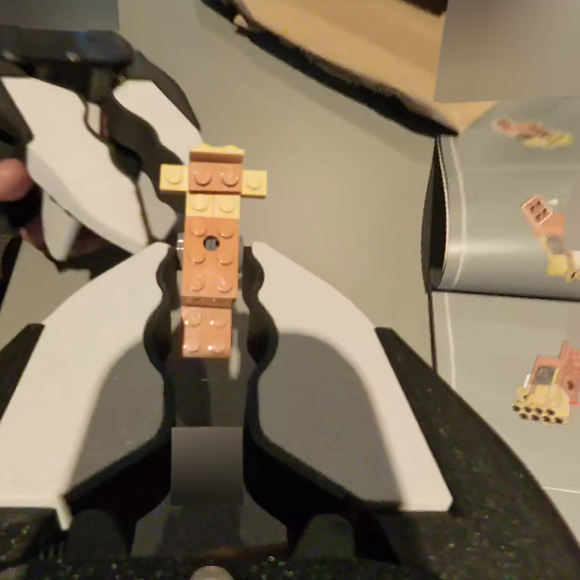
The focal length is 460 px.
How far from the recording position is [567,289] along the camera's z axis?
0.246 m

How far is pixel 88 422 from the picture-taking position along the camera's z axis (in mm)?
69

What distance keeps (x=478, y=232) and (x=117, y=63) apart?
191 millimetres

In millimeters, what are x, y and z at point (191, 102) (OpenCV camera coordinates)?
(-77, -139, 329)

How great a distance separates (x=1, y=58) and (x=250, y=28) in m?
0.225

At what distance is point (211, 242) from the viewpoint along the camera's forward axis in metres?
0.133

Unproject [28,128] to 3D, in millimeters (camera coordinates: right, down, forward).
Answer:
(-96, -59, 150)

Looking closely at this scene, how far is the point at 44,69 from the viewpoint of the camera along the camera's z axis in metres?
0.177

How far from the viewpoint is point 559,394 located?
0.789ft

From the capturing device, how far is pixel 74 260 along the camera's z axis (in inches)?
10.52

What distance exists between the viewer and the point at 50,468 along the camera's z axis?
0.201 ft

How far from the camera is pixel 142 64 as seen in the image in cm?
21.7

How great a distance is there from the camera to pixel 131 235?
150mm

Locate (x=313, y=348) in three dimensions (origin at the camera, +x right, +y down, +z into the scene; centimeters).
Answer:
(0.3, 1.1, 9.1)
